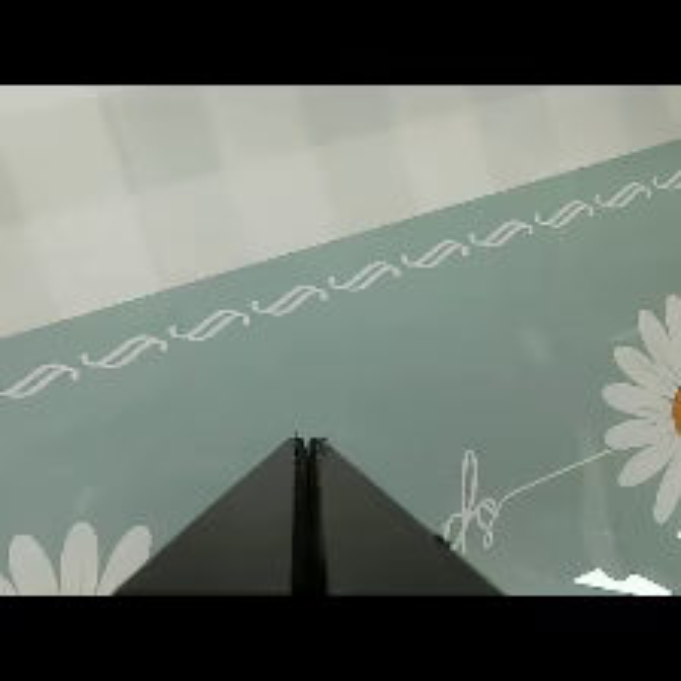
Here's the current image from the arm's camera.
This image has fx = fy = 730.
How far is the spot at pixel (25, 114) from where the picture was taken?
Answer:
roughly 0.271 m
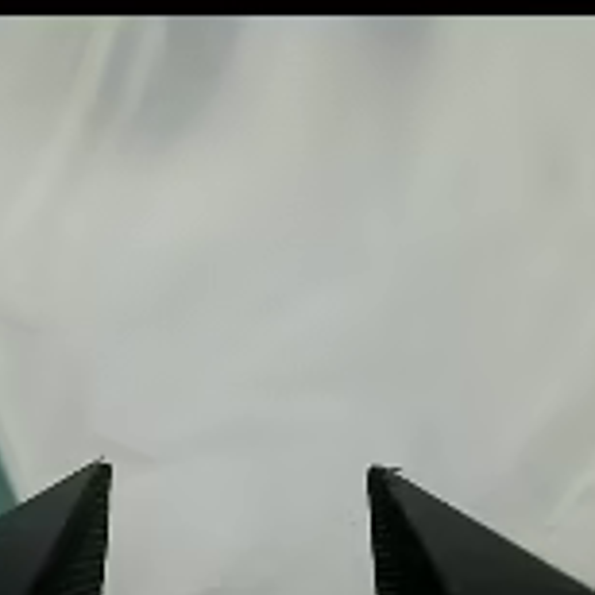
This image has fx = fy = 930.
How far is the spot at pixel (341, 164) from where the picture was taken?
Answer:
roughly 0.283 m
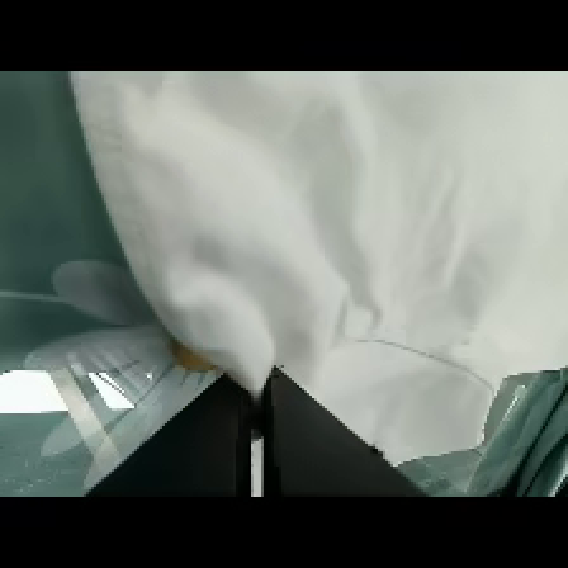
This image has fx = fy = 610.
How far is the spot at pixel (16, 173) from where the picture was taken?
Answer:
roughly 0.120 m
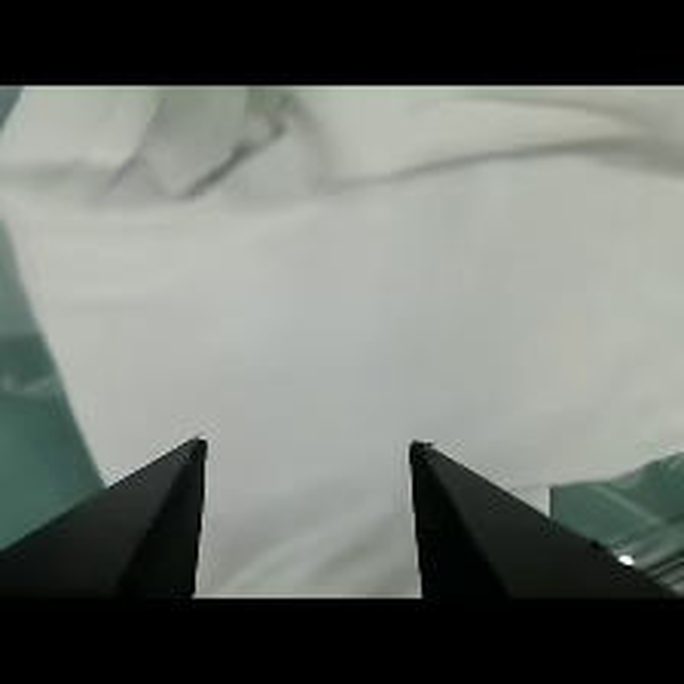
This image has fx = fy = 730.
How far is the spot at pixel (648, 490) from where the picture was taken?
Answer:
roughly 0.505 m
